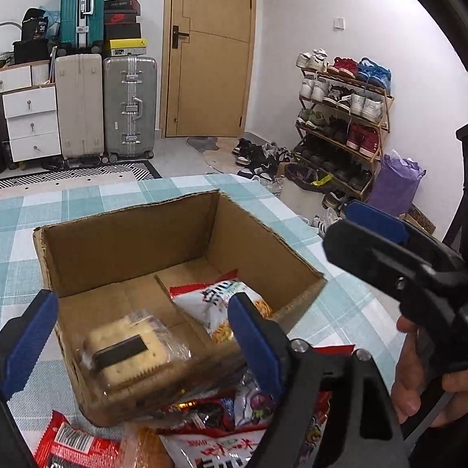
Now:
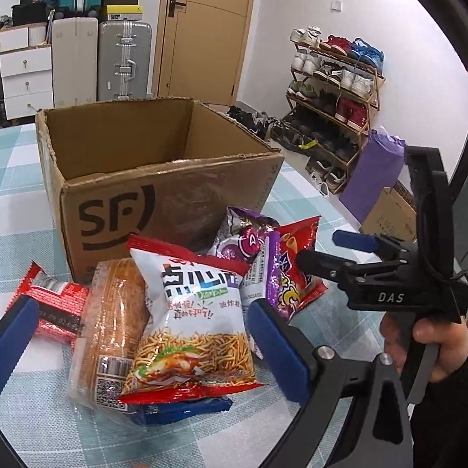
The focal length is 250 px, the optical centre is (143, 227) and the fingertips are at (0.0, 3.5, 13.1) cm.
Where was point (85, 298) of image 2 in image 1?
[114, 456]
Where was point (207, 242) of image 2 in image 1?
[233, 378]
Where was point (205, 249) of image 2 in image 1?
[231, 386]
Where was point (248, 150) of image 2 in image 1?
[289, 275]
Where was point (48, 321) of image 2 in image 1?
out of view
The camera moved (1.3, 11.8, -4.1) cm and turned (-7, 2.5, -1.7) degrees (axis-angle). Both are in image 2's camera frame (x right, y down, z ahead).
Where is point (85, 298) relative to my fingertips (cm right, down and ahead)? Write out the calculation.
Same point in image 1: (114, 456)
Lens distortion: too large to triangulate
Depth by eye ~ 19.6 cm
Right of the camera ~ -4.7 cm
Down from the camera ~ 5.8 cm
From the fingertips = (right, down, depth) - fingertips = (-4.7, 5.8, 19.6) - (0.0, 3.5, 13.1) = (-4.7, 2.3, 6.5) cm
If I closed now, would that point be between the fingertips? no
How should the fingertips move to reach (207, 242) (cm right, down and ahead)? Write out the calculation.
Same point in image 1: (233, 378)
Lens distortion: too large to triangulate
Depth by eye ~ 27.5 cm
Right of the camera ~ 7.2 cm
Down from the camera ~ 1.6 cm
From the fingertips = (right, down, depth) - fingertips = (7.2, 1.6, 27.5) - (0.0, 3.5, 13.1) = (7.2, -1.9, 14.4) cm
If I closed now, would that point be between the fingertips? no
